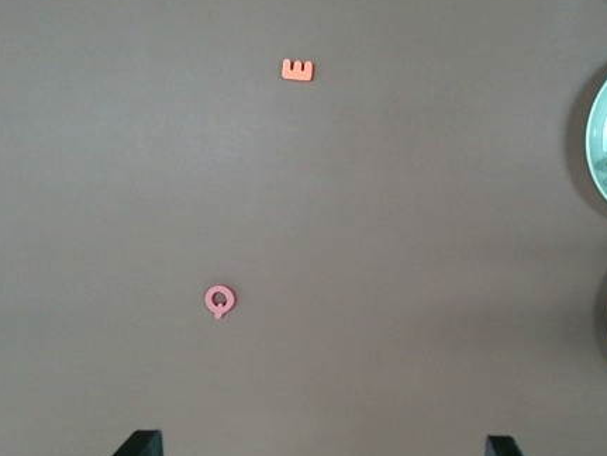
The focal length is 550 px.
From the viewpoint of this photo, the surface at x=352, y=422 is 63.8 cm away.
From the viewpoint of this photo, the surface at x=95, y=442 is 67.5 cm away.
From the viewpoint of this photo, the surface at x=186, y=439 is 66.3 cm away.
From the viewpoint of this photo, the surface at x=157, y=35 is 61.8 cm away.
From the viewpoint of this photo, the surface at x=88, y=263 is 65.2 cm away.
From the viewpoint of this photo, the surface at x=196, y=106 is 62.1 cm away.
